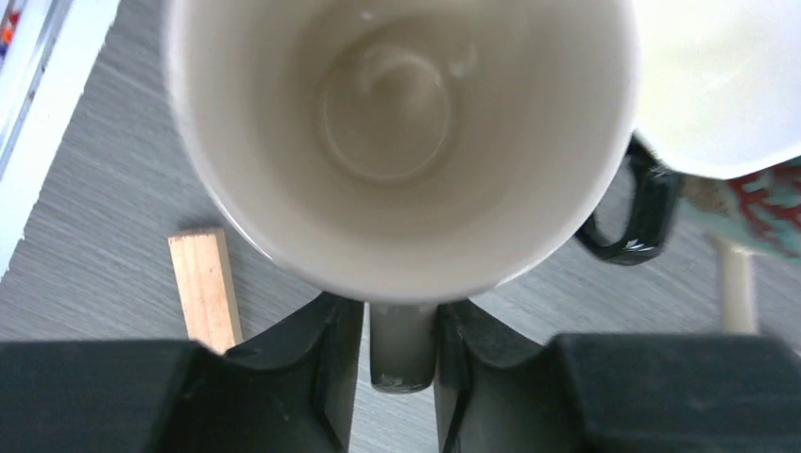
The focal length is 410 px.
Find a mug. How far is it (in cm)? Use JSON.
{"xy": [404, 129], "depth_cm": 15.5}
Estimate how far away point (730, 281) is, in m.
0.188
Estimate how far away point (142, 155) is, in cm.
21.1
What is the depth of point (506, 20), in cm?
11.5
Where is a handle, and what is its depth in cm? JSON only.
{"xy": [638, 247], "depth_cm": 13.3}
